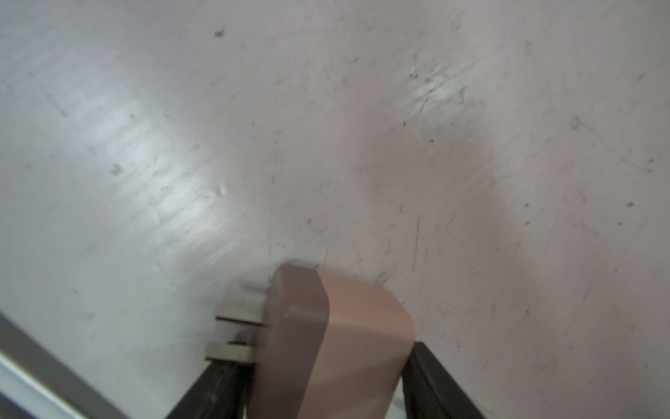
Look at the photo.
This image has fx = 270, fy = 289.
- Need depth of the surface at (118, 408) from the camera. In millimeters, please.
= 94
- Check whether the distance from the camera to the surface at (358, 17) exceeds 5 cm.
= yes
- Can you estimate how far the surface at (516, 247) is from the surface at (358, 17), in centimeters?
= 10.9
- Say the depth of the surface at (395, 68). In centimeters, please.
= 9.1
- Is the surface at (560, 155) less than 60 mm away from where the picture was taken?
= no
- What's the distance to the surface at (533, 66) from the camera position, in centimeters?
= 10.3
